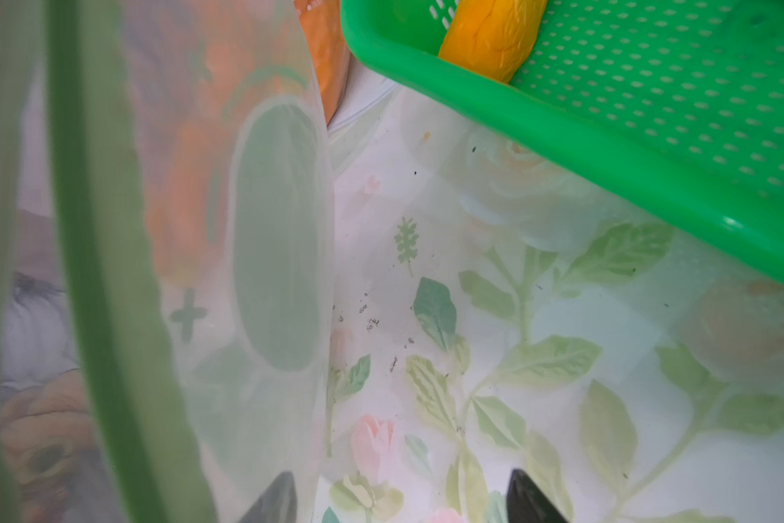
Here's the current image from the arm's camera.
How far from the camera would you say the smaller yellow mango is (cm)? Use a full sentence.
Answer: The distance from the camera to the smaller yellow mango is 19.8 cm.
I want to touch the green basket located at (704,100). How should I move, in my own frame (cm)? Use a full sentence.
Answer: To touch the green basket, the robot must shift its gripper 15.5 cm right, 9.7 cm up and 13.2 cm forward.
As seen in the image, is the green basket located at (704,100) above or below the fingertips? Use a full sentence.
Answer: In the image, the green basket located at (704,100) is above the fingertips.
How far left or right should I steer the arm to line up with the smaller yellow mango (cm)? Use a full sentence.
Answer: The lateral move that lines the hand up with the smaller yellow mango is 5.2 cm right.
